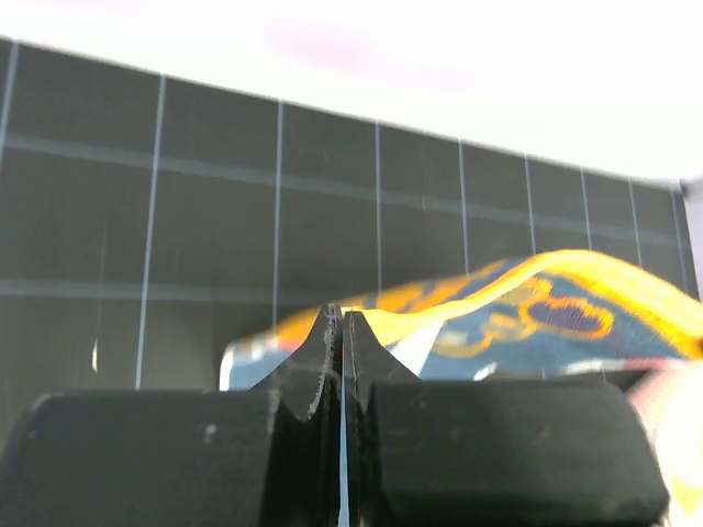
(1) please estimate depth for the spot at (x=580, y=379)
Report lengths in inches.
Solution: 20.3
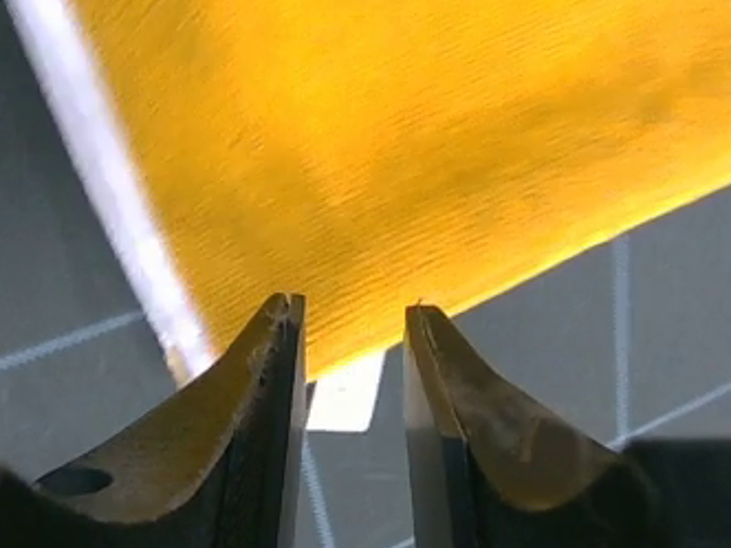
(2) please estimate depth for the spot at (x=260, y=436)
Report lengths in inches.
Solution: 3.6
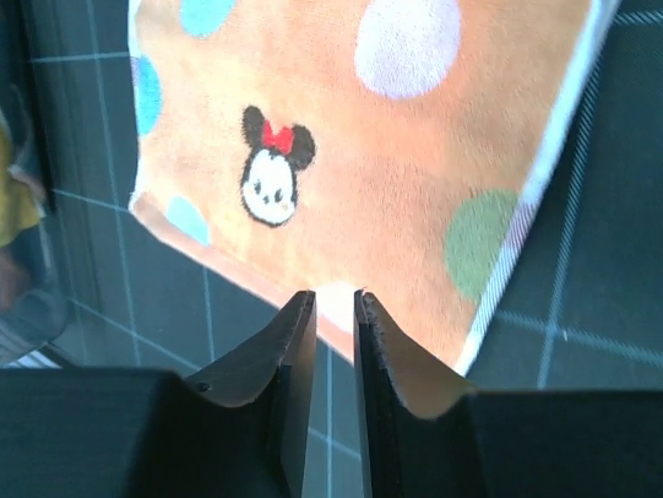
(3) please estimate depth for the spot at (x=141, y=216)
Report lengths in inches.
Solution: 12.5
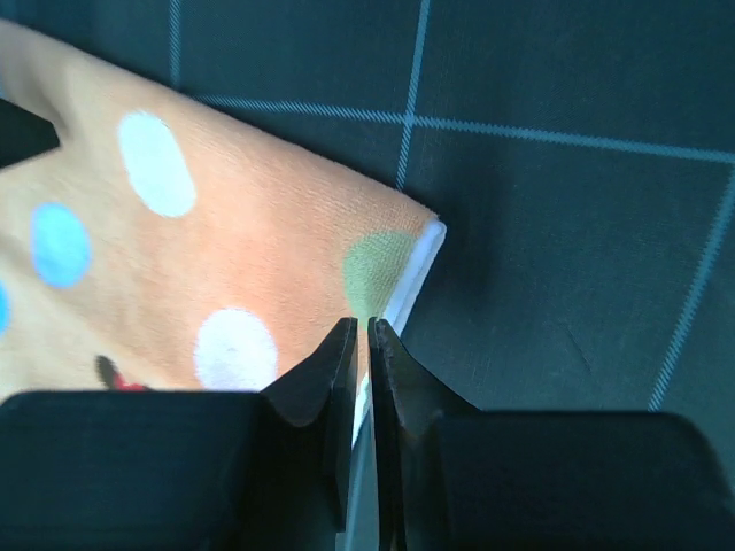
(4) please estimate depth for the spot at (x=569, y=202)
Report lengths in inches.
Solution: 5.9
